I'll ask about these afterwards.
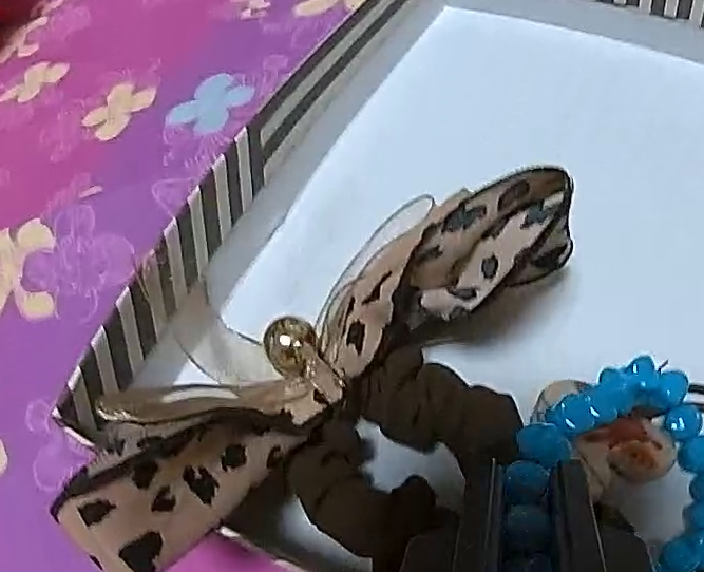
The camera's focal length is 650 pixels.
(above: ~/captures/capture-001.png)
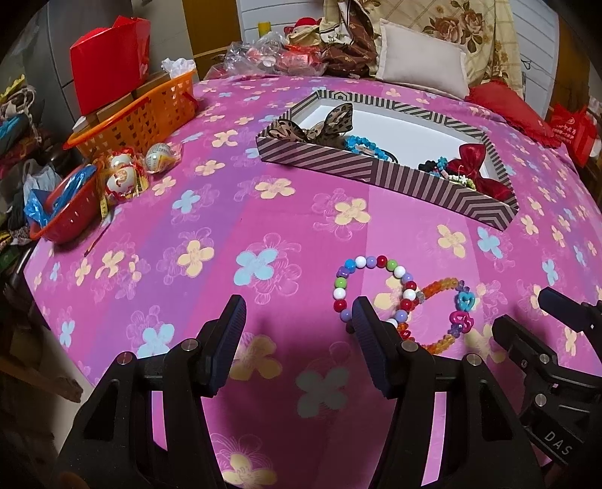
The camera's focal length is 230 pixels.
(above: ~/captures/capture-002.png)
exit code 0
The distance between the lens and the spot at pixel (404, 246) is 196 millimetres.
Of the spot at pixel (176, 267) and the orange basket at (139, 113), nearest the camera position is the spot at pixel (176, 267).
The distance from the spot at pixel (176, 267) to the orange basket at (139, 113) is 322 millimetres.
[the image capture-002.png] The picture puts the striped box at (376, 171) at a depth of 229 millimetres.
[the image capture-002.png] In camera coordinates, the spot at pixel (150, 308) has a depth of 175 millimetres.
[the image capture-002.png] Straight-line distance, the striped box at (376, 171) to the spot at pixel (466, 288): 149 millimetres.
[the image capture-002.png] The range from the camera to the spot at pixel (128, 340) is 156 millimetres.
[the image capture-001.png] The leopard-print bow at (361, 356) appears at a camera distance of 152 millimetres.
